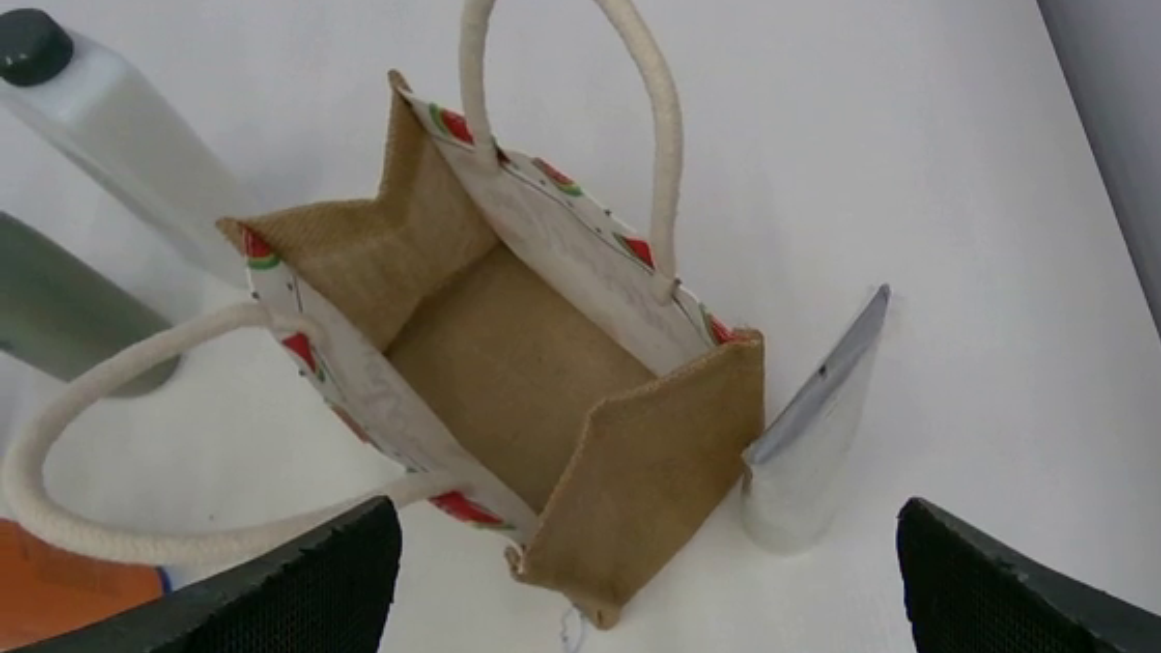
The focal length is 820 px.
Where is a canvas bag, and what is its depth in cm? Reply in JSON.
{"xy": [519, 347], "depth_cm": 47.8}
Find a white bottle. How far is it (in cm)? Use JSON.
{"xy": [67, 83], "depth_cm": 37.2}
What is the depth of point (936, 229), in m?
0.496
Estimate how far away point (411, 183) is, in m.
0.388
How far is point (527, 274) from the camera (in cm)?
49.3
